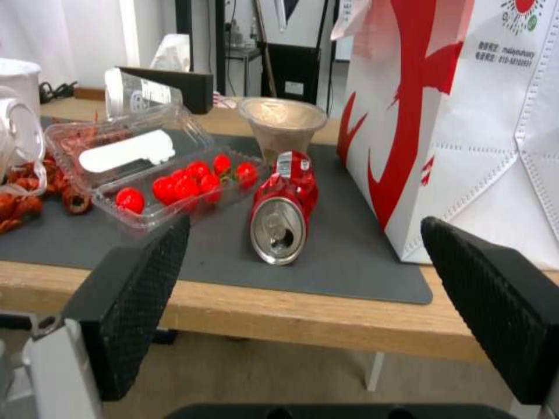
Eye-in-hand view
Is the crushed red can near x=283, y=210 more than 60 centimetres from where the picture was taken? Nope
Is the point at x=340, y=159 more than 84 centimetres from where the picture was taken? Nope
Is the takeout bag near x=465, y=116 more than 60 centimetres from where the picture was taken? Nope
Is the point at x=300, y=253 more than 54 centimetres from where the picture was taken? Nope
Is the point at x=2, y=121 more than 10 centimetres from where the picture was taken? Yep
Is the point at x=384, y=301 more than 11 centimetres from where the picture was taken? Yep
